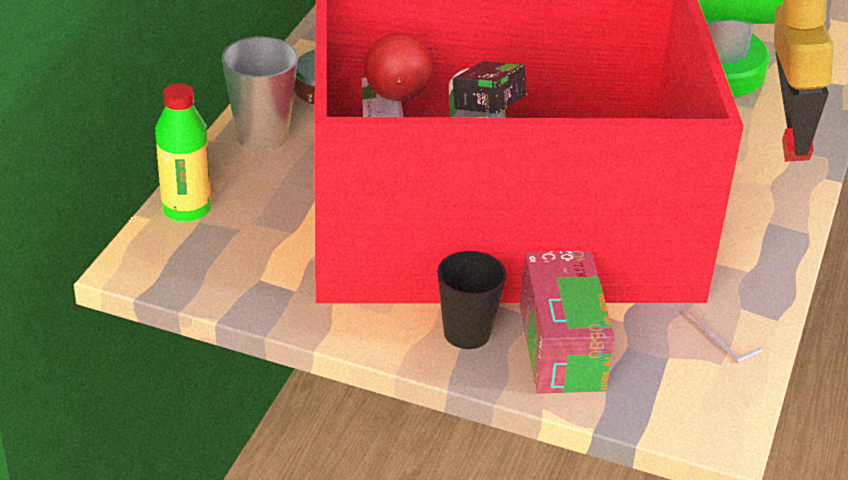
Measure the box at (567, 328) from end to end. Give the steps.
Physical size: about 14.2 cm
Endpoints: (553, 252), (580, 391)
Size in pixels = sqrt((580 - 553)^2 + (391 - 252)^2) = 142 px
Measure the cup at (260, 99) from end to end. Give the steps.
Physical size: about 12.7 cm
Endpoints: (260, 37), (260, 150)
Size in pixels = 150 - 37 = 113 px
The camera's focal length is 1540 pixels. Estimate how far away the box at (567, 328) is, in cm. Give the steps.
Depth = focal length * physical size / size in pixels = 1540 * 14.2 / 142 = 154.0 cm
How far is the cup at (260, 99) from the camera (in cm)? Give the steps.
Depth = focal length * physical size / size in pixels = 1540 * 12.7 / 113 = 173.1 cm
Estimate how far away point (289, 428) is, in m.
2.59
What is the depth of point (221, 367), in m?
2.36
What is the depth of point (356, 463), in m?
2.54
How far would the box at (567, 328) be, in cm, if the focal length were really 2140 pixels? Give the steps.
Depth = focal length * physical size / size in pixels = 2140 * 14.2 / 142 = 214.0 cm
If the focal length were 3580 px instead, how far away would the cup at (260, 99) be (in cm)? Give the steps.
Depth = focal length * physical size / size in pixels = 3580 * 12.7 / 113 = 402.4 cm
